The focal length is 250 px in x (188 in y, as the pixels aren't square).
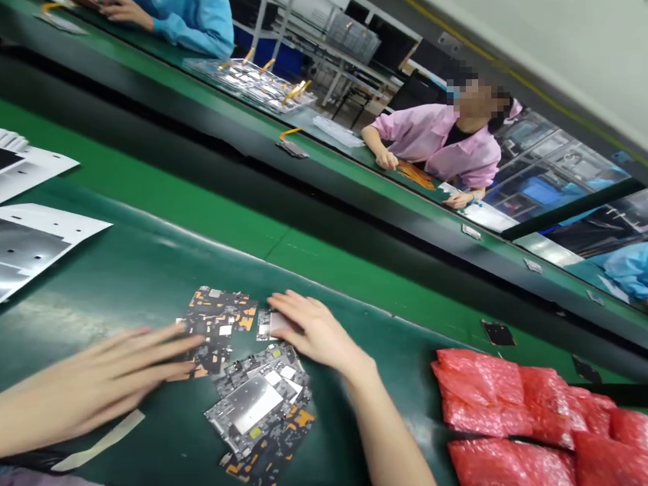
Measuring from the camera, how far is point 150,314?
330 millimetres

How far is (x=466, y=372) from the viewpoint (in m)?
0.41

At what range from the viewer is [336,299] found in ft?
1.48

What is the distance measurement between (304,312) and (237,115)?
79.4 cm

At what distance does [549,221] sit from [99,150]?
4.606 feet

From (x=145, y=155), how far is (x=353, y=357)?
600mm

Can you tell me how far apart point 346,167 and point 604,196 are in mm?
913

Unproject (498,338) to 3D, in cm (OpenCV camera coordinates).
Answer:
(42.8, 31.1, 59.2)

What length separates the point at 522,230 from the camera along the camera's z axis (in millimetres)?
986

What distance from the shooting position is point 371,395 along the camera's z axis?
29.5 centimetres

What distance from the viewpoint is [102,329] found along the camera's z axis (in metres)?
0.30

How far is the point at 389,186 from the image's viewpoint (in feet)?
2.79

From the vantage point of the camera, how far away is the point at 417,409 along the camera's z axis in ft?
1.32

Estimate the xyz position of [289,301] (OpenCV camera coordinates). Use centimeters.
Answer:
(-5.0, 11.4, 36.3)

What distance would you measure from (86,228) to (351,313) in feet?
1.46

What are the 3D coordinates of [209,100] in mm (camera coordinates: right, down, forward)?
(-343, -571, 741)

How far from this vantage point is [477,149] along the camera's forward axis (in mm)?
983
